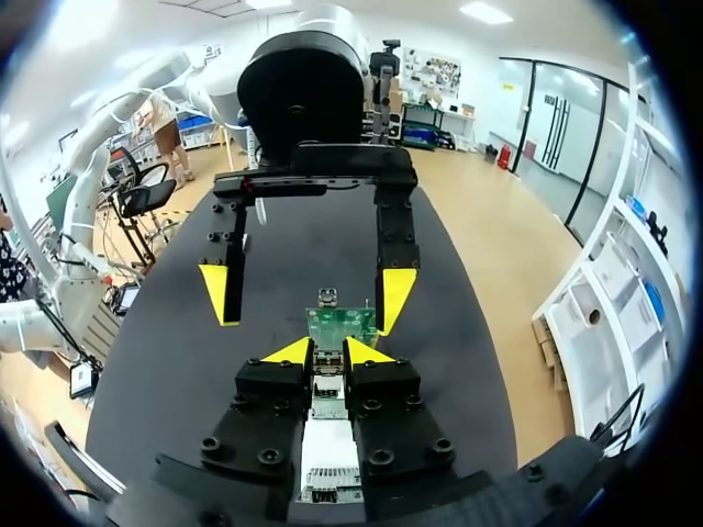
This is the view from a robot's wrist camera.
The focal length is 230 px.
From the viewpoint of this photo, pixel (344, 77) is 8 centimetres away.
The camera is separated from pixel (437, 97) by 304 centimetres.
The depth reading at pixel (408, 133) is 317 centimetres.
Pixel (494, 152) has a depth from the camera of 309 centimetres.
